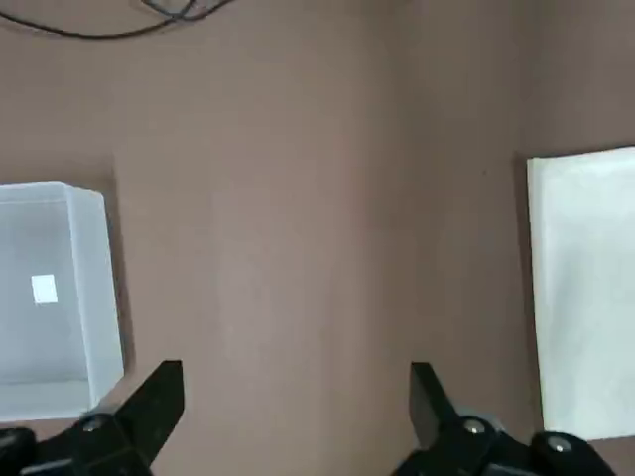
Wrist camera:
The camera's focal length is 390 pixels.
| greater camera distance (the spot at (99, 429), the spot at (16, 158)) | The spot at (16, 158) |
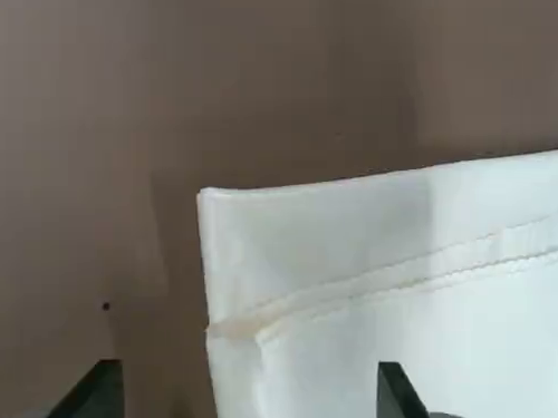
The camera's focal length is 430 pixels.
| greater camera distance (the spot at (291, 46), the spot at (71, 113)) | The spot at (291, 46) |
